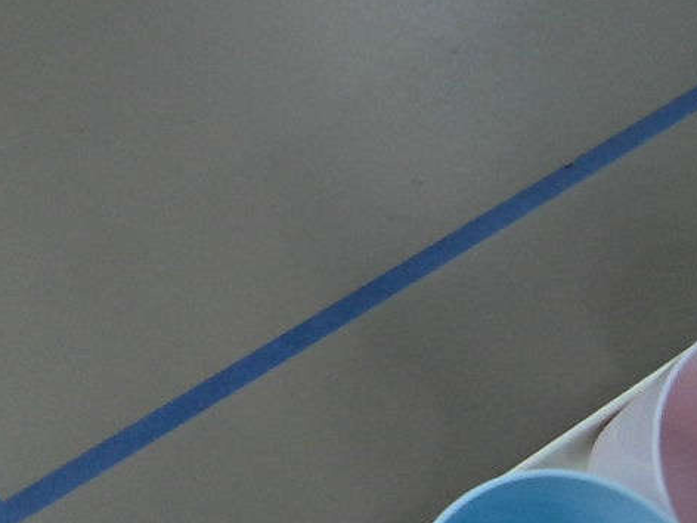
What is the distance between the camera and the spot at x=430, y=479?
about 27.2 cm
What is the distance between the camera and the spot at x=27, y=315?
about 29.7 cm
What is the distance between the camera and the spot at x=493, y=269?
about 30.8 cm
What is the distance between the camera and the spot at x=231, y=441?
about 27.6 cm
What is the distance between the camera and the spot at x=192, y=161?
about 33.0 cm
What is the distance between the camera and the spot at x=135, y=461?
about 27.2 cm
